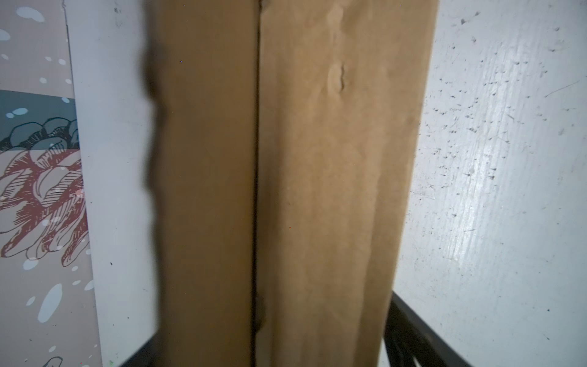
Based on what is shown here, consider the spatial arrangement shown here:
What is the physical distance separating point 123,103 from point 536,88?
48.1 cm

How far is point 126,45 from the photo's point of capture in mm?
298

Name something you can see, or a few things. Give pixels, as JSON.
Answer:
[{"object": "box", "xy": [317, 190]}]

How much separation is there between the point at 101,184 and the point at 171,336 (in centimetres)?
42.5

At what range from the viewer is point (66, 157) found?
15.37 inches

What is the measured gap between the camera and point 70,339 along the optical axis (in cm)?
43.9

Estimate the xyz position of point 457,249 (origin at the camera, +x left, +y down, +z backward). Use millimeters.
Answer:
(-160, 64, -199)

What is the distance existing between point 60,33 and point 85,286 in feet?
1.532

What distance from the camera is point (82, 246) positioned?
0.433m

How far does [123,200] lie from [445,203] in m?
0.463

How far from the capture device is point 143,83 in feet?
0.979

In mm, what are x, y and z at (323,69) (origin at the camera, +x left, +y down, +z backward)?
(-9, -30, -61)

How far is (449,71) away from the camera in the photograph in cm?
18.1

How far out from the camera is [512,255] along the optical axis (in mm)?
186

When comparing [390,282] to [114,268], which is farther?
[114,268]

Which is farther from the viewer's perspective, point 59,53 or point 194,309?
point 59,53

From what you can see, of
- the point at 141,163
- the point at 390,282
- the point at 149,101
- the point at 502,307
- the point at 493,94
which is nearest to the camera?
the point at 390,282

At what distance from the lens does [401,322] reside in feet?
0.244
